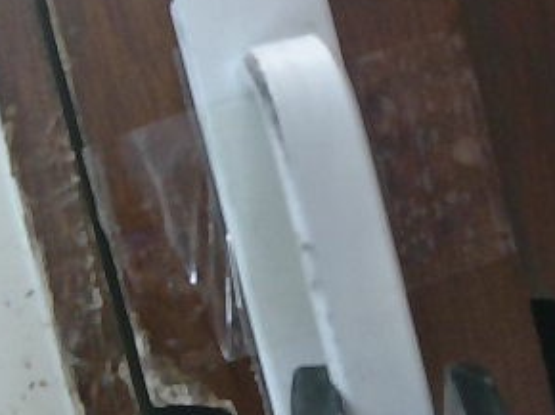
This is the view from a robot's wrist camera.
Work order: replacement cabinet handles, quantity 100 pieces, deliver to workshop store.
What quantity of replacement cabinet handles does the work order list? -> The work order lists 100 pieces.
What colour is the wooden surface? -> The wooden surface is dark reddish brown.
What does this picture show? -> It shows a close-up of a white handle on a white backing plate, fixed to a worn brown wooden surface with pieces of clear tape or plastic around it, and dark gripper tips at the bottom edge.
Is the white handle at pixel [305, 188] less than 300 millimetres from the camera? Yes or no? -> Yes.
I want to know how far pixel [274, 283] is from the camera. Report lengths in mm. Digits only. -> 165
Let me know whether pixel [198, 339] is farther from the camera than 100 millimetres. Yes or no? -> Yes.
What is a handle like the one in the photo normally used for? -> It is normally gripped by hand to pull something, such as a door or drawer, open or closed.
